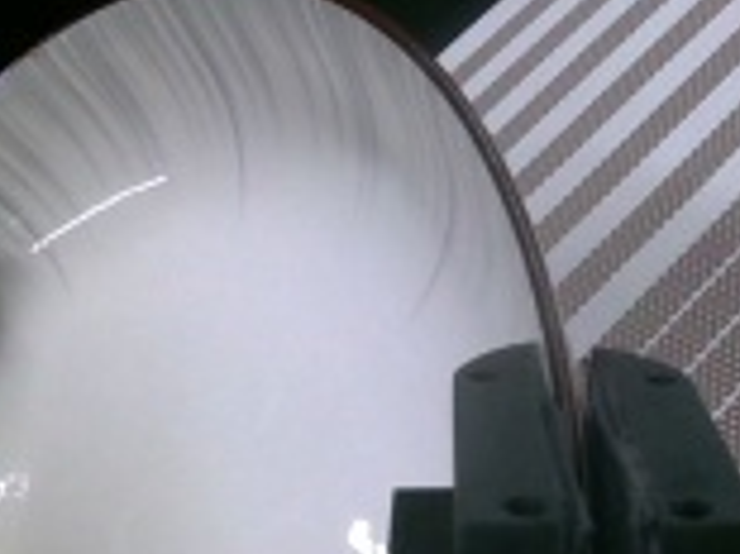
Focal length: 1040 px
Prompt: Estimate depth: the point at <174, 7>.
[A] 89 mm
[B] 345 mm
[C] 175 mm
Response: C

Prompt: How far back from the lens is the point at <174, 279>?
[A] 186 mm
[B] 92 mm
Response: A

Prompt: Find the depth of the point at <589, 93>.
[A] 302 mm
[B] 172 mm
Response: A

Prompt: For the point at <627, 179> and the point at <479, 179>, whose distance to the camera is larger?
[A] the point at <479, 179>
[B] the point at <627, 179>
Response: B

